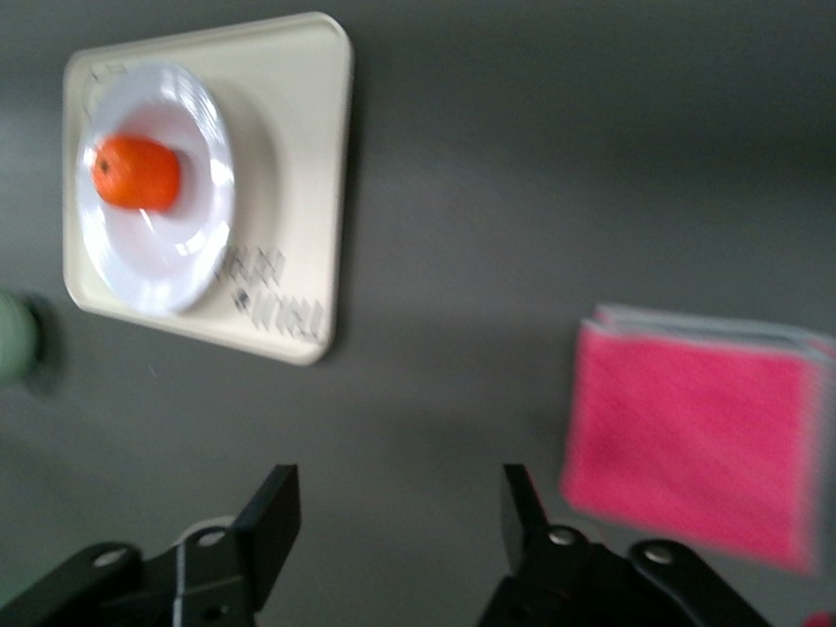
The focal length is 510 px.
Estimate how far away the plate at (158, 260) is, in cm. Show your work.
Actual size ≈ 23.9 cm
Edge pixels: (155, 63), (155, 315)
Size in pixels = 315 − 63 = 252 px
Depth = focal length × actual size / size in pixels = 510 × 23.9 / 252 = 48.4 cm
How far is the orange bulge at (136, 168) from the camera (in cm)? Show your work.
Actual size ≈ 6.2 cm
Edge pixels: (134, 208), (138, 137)
Size in pixels = √((138 − 134)² + (208 − 137)²) = 71 px
Depth = focal length × actual size / size in pixels = 510 × 6.2 / 71 = 44.5 cm
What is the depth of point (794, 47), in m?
0.251
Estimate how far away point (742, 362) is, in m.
0.254
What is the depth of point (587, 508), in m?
0.314
